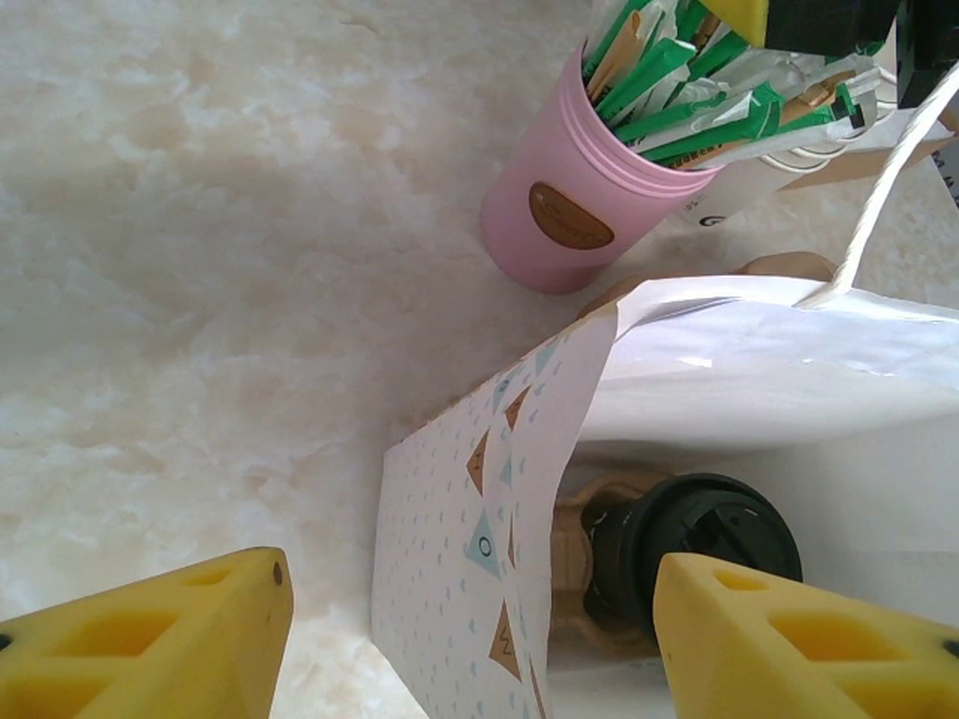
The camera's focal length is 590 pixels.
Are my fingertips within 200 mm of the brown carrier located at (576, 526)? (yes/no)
No

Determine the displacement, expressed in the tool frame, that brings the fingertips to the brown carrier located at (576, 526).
Right: 62 mm, down: 171 mm, forward: 207 mm

